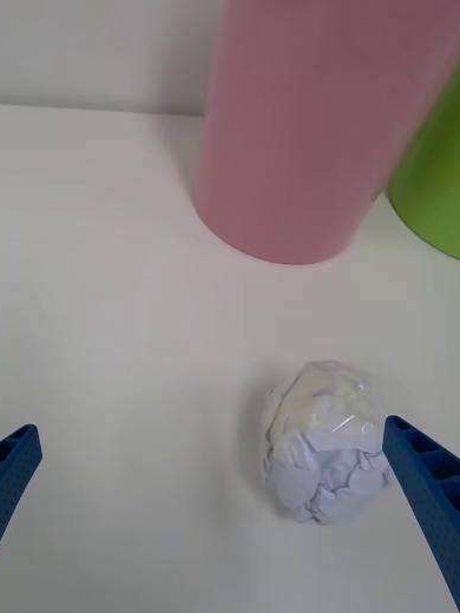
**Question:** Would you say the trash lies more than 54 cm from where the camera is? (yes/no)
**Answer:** no

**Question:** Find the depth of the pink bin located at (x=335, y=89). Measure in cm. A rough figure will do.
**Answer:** 26 cm

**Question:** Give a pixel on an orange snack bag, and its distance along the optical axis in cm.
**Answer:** I don't see the orange snack bag anywhere in the frame.

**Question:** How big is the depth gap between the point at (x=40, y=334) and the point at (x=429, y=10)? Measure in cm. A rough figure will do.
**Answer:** 7 cm

